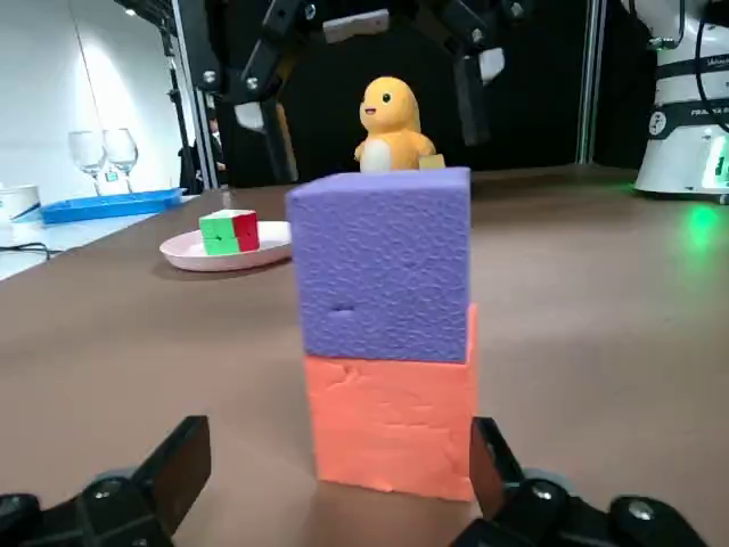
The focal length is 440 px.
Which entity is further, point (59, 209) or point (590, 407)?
point (59, 209)

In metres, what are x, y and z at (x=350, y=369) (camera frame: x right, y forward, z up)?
(-0.006, 0.165, -0.034)

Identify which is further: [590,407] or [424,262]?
[590,407]

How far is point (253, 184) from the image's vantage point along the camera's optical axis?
1373 millimetres

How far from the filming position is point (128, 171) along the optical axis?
1177mm

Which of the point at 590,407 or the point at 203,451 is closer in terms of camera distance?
the point at 203,451

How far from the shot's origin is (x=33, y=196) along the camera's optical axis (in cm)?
92.9

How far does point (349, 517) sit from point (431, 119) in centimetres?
129.6

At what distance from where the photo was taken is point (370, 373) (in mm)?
163

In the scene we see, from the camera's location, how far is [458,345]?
6.00 inches

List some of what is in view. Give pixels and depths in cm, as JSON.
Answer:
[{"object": "purple foam block", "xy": [383, 263], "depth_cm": 14.7}, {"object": "orange foam block", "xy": [393, 422], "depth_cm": 16.9}]

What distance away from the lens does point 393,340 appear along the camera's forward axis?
0.514ft

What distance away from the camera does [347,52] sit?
124.9 centimetres

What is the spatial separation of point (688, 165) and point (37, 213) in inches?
48.67

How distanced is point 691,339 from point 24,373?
441 millimetres

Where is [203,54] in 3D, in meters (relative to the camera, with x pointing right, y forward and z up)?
(-0.114, 0.307, 0.158)

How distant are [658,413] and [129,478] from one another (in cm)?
22.7

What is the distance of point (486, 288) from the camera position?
39.1cm
